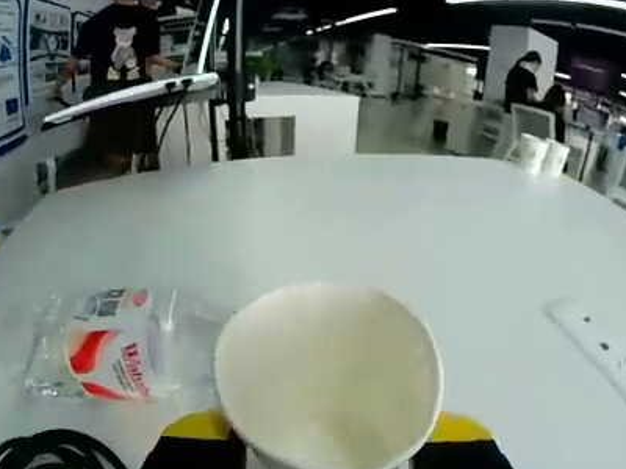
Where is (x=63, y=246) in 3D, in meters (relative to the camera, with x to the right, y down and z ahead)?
(-0.277, 0.005, 0.290)

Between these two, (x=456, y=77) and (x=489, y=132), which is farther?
(x=456, y=77)

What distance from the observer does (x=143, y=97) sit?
0.397 m

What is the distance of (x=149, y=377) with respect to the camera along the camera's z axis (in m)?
0.132

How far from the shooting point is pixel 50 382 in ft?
0.434

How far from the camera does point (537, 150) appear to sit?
2.001ft

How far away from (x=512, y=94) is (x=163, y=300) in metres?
2.995

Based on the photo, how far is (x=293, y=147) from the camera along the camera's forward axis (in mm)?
1924

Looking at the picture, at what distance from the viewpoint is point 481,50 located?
412.9cm

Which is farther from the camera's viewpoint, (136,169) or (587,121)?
(587,121)

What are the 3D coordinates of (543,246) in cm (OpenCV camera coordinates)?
(27.3, 0.7, 32.3)

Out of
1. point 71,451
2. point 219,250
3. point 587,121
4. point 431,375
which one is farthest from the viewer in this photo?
point 587,121

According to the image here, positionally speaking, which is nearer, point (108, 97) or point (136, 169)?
point (108, 97)

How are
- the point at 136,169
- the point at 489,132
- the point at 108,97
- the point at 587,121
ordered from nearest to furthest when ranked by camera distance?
the point at 108,97, the point at 136,169, the point at 587,121, the point at 489,132

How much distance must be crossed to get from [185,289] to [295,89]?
7.188 ft

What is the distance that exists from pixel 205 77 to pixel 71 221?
0.881 ft

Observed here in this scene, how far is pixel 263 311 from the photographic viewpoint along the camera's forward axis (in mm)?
111

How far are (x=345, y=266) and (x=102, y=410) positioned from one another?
21.0 cm

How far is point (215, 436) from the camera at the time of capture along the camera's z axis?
0.077 meters

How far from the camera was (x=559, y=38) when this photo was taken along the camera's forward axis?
3.226 meters

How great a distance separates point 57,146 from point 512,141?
3.407 metres

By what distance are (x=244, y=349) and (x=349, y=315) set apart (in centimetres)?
4.0

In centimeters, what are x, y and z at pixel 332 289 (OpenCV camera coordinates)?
(0.7, 2.0, 11.8)
